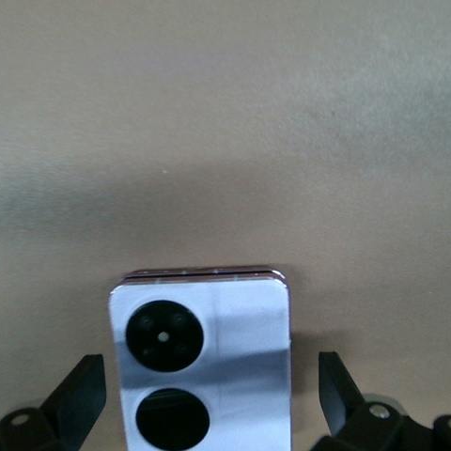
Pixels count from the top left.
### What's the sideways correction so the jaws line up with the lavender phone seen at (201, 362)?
Left by 0.003 m.

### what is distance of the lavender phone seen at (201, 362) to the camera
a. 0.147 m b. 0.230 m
a. 0.147 m

